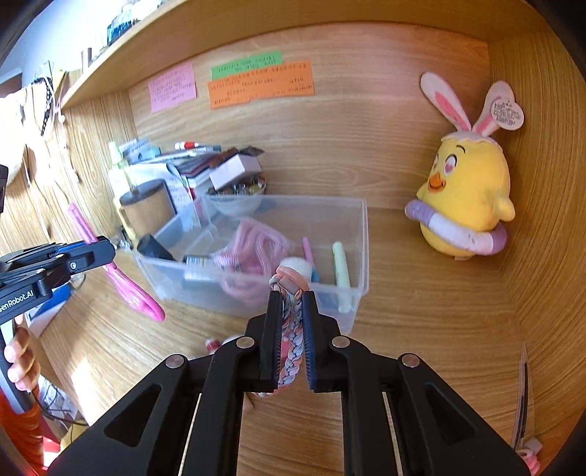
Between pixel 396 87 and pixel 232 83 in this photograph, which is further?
pixel 232 83

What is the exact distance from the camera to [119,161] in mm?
319

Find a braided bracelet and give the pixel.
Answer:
(291, 329)

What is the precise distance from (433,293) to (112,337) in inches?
16.63

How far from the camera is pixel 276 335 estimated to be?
0.084m

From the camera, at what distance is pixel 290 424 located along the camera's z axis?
5.68 inches

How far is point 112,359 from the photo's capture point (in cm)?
19.1

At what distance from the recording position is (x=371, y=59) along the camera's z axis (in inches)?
9.98

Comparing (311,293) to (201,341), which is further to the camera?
(201,341)

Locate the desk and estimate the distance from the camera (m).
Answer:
(421,300), 0.229 m

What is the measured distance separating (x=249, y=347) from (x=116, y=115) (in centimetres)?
62.4

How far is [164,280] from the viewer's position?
0.795 feet

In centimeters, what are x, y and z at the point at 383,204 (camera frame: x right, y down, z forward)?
(18.0, -7.3, 40.2)

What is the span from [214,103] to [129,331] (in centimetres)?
42.7

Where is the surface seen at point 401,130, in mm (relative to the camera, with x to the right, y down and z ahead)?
(188, -189, 311)

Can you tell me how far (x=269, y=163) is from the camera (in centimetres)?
42.3

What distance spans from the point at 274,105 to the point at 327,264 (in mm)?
291

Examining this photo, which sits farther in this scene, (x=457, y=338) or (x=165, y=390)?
(x=457, y=338)

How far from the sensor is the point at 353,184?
397 mm
